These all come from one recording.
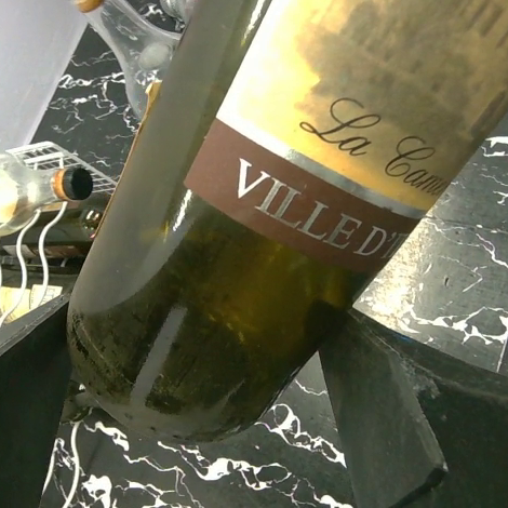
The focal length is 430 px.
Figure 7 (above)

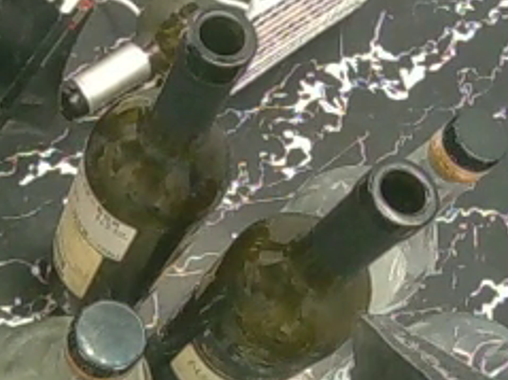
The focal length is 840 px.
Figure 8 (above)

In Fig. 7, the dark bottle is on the left.
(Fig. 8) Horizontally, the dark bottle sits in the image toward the left.
